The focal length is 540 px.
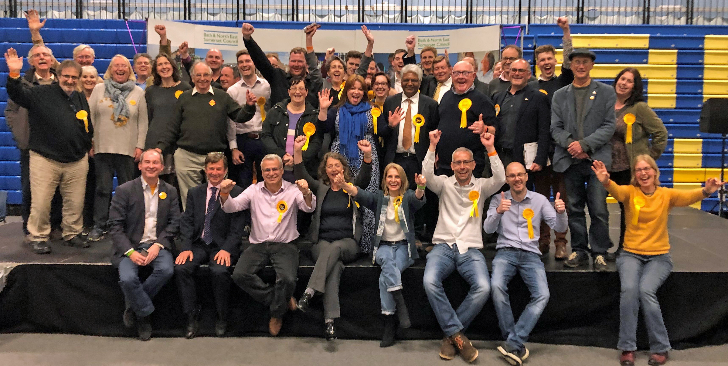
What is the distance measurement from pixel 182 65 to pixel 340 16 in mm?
4065

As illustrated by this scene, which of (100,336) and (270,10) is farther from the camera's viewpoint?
(270,10)

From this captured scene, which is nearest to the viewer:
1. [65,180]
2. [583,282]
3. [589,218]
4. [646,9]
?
[583,282]

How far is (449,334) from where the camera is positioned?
10.9 ft

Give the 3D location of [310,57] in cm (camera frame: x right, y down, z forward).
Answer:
(-46, -109, 472)

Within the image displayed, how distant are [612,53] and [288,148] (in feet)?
20.0

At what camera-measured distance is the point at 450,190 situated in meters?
3.66

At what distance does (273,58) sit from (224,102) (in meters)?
1.06

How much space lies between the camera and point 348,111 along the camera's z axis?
402cm

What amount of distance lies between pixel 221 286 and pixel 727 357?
325cm

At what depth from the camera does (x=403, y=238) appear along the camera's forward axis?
3672 millimetres

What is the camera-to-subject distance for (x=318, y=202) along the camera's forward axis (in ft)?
12.5

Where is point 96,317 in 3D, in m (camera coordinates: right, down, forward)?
(-1.85, 0.93, 3.75)

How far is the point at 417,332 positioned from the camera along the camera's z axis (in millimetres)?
3656

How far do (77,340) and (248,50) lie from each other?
2.51 meters

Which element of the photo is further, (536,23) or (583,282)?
(536,23)

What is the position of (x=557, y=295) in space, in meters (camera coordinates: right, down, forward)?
(1.29, 0.75, 3.60)

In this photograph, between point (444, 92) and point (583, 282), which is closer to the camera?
point (583, 282)

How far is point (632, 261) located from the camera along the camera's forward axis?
11.2 feet

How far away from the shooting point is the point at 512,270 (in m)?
3.44

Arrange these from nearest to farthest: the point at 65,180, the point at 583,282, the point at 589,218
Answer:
the point at 583,282 → the point at 65,180 → the point at 589,218

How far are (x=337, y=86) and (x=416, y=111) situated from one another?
2.69ft

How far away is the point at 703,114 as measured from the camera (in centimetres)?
606
